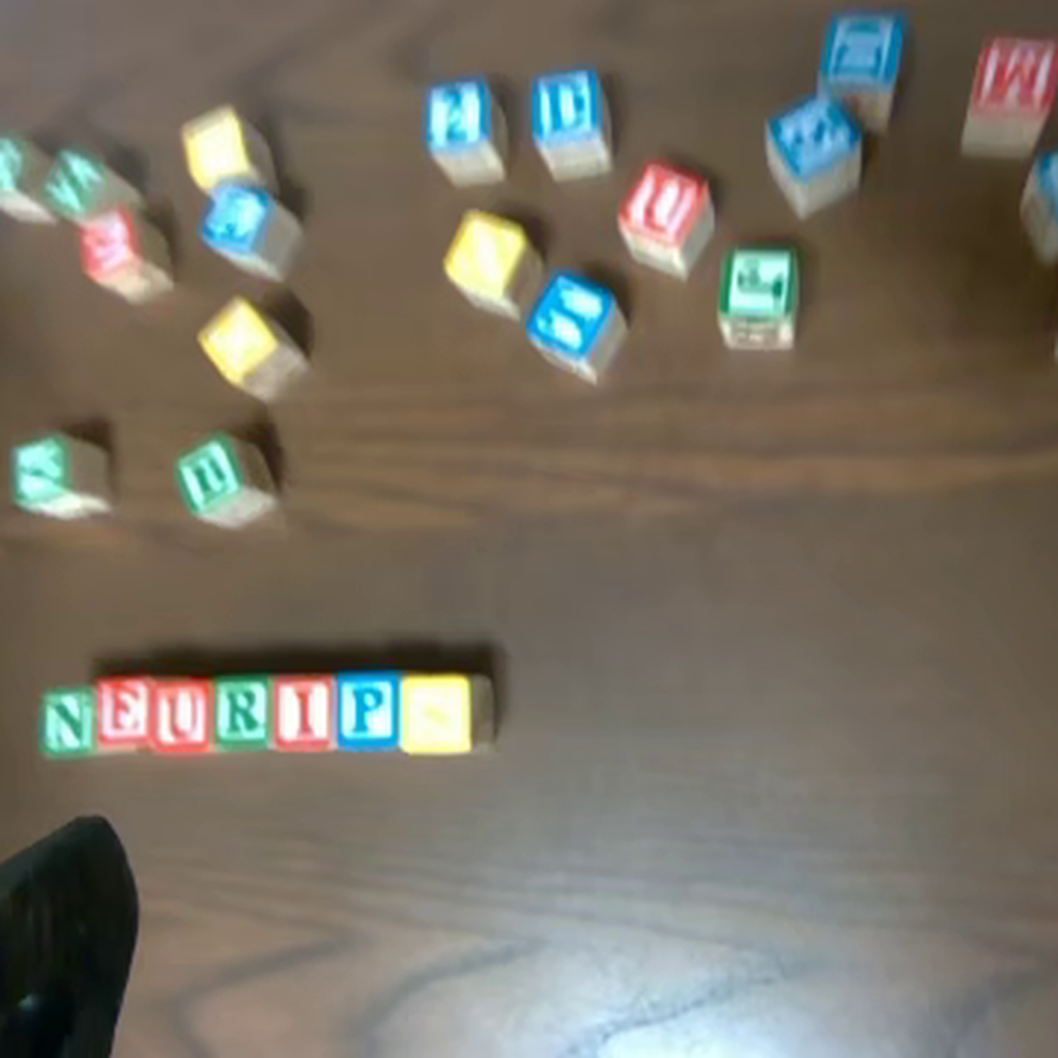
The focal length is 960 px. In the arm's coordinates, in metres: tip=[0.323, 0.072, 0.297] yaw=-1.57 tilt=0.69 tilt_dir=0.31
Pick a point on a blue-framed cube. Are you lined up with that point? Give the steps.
Blue-framed cube: pixel (574, 327)
Where the gripper would land if lowered straight down: (774, 777)
Offset right in the picture ~ -0.075 m
Offset up in the picture ~ 0.184 m
Picture right, in the arm's axes = (cos(yaw), sin(yaw)) = (cos(-1.57), sin(-1.57)) = (0.001, -1.000)
Picture up, in the arm's axes = (-sin(yaw), cos(yaw)) = (1.000, 0.001)
Move = offset right * picture right + offset up * picture up = -0.075 * (0.001, -1.000) + 0.184 * (1.000, 0.001) = (0.184, 0.075) m
New position = tip + move = (0.323, 0.072) + (0.184, 0.075) = (0.507, 0.147) m
Distance to move = sqrt(0.184**2 + 0.075**2) = 0.199 m
Lined up (within 0.02 m)? 0.199 >= 0.02, so no
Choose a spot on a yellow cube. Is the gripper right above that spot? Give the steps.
Yellow cube: pixel (495, 268)
Where the gripper would land if lowered straight down: (774, 777)
Offset right in the picture ~ -0.112 m
Offset up in the picture ~ 0.215 m
Picture right, in the arm's axes = (cos(yaw), sin(yaw)) = (cos(-1.57), sin(-1.57)) = (0.001, -1.000)
Picture up, in the arm's axes = (-sin(yaw), cos(yaw)) = (1.000, 0.001)
Move = offset right * picture right + offset up * picture up = -0.112 * (0.001, -1.000) + 0.215 * (1.000, 0.001) = (0.215, 0.112) m
New position = tip + move = (0.323, 0.072) + (0.215, 0.112) = (0.538, 0.184) m
Distance to move = sqrt(0.215**2 + 0.112**2) = 0.242 m
Lined up (within 0.02 m)? 0.242 >= 0.02, so no
